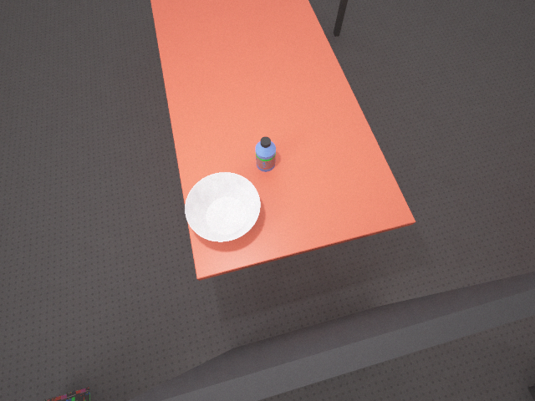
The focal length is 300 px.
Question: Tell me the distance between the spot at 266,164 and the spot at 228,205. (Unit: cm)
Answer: 17

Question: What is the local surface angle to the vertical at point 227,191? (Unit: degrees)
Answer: 30

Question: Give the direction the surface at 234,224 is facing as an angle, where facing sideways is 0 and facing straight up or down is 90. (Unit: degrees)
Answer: 90

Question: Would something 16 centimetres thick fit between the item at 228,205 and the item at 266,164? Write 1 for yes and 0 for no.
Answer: 0

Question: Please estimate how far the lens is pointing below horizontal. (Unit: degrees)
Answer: 67

